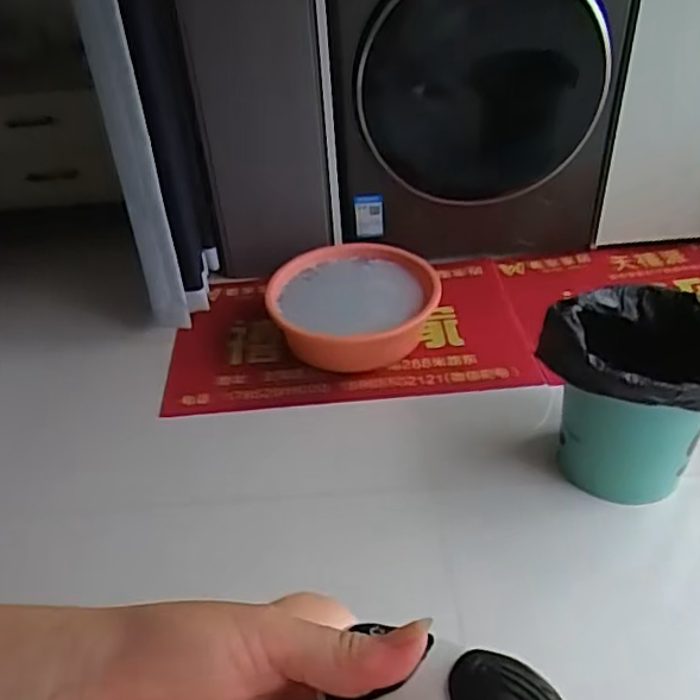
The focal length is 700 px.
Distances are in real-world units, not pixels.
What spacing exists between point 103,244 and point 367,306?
2.674ft

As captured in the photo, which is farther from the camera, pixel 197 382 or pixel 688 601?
pixel 688 601

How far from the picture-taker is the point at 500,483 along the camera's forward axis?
4.215 ft

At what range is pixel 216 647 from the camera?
0.731 ft

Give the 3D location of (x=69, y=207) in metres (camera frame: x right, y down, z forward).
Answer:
(-0.756, -0.382, 1.881)

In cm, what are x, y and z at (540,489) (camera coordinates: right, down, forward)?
(34.4, 25.3, 126.0)

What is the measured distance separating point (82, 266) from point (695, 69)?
1.589m

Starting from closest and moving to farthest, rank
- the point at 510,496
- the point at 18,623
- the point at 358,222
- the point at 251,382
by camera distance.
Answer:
the point at 18,623 < the point at 510,496 < the point at 251,382 < the point at 358,222

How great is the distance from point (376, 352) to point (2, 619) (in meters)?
1.210

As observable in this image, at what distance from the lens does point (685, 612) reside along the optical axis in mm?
2341

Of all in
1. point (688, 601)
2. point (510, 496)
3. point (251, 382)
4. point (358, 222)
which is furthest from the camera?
point (688, 601)

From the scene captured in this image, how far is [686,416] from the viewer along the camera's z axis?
42.69 inches

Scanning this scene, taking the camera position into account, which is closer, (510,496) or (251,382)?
(510,496)

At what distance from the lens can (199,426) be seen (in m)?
1.421

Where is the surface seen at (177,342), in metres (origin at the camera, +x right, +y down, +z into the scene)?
(-0.400, -0.015, 1.612)

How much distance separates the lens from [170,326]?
1643 mm

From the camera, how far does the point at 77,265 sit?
6.166 ft

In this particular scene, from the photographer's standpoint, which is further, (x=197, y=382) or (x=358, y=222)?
(x=358, y=222)

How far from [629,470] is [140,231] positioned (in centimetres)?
108.9

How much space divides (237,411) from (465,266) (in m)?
0.762

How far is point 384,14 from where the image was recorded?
1633mm

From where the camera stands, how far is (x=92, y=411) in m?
1.466

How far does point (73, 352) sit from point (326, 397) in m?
0.650
